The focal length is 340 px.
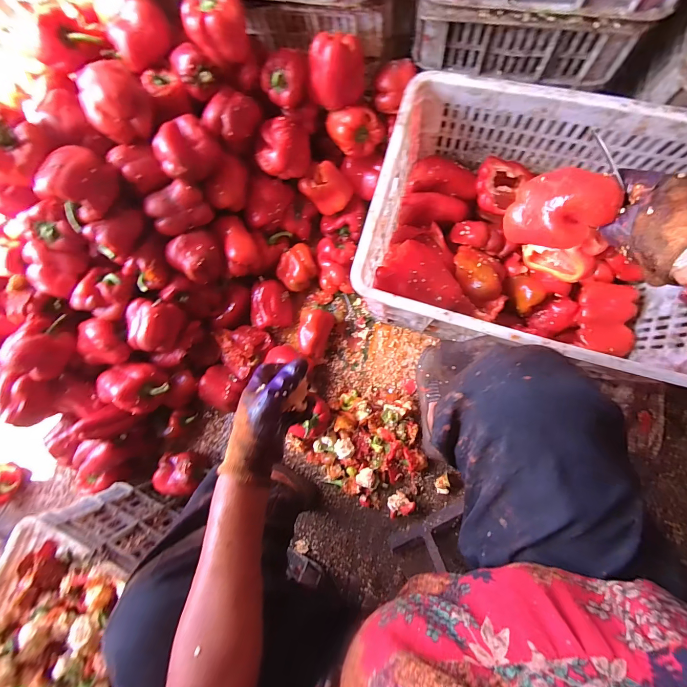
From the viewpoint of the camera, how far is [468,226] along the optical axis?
635mm

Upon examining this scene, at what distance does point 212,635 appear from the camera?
0.296 meters

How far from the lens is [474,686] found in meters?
0.225

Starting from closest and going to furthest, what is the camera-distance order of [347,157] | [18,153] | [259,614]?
1. [259,614]
2. [18,153]
3. [347,157]

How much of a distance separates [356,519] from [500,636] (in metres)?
0.563

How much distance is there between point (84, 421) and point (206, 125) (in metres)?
0.602

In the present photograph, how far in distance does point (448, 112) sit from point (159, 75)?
1.631ft

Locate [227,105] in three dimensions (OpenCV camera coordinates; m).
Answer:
(-0.204, -0.418, 0.594)

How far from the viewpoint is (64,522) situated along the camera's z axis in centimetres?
57.4

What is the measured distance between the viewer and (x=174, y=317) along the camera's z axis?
684 mm

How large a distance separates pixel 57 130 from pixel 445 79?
0.611 m

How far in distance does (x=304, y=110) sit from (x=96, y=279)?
1.681 ft

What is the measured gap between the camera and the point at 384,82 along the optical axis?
62.2 centimetres

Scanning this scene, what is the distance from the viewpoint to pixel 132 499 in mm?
707

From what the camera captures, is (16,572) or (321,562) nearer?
(16,572)

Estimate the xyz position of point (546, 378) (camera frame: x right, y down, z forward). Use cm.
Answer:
(17.8, 3.1, 29.6)

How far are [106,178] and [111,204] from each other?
0.040 m

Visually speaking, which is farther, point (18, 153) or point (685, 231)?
point (18, 153)

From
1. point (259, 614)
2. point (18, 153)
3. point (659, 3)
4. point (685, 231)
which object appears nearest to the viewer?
point (685, 231)

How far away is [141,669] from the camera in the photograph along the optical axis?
12.38 inches

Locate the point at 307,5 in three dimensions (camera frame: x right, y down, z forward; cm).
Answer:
(-5.8, -54.1, 54.1)

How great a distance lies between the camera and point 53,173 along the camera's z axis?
521mm

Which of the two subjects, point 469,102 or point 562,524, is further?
point 469,102
